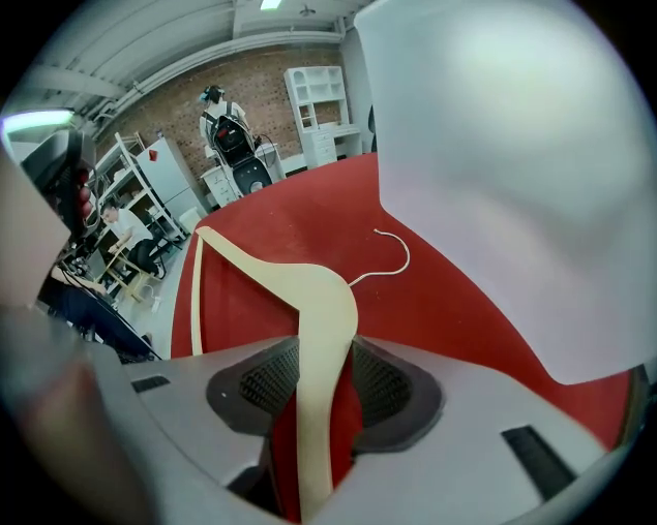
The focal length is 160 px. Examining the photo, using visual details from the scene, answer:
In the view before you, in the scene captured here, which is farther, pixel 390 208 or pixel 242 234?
pixel 242 234

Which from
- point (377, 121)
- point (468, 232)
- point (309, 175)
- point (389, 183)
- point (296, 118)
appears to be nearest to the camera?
point (468, 232)

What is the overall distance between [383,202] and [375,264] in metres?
0.095

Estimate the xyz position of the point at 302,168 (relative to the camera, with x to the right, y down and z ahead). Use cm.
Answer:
(-59.2, -215.3, 326.8)

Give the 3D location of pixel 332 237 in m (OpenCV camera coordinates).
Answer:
(0.006, -0.034, 0.208)

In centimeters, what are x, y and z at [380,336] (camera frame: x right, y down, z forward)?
(4.2, 6.0, 11.7)

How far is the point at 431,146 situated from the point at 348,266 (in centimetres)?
13.7

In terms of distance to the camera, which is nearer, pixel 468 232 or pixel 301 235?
pixel 468 232

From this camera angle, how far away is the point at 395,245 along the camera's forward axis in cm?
17.6

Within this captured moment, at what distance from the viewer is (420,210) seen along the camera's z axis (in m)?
0.145

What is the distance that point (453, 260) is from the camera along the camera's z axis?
0.436 feet

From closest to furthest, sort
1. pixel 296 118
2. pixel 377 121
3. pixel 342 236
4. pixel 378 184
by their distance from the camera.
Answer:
pixel 377 121, pixel 342 236, pixel 378 184, pixel 296 118

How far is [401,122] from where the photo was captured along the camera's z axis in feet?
0.337

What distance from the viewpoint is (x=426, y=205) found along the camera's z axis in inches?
5.24

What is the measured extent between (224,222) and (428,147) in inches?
14.83

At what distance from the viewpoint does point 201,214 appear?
2.223 m

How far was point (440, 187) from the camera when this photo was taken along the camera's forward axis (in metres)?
0.109

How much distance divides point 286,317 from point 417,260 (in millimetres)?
149

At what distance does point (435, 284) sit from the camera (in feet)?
0.440

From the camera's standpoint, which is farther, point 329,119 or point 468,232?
point 329,119

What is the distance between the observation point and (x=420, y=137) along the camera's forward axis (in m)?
0.097

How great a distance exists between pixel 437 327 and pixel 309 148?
342.0 centimetres

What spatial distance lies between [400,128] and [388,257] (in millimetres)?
130
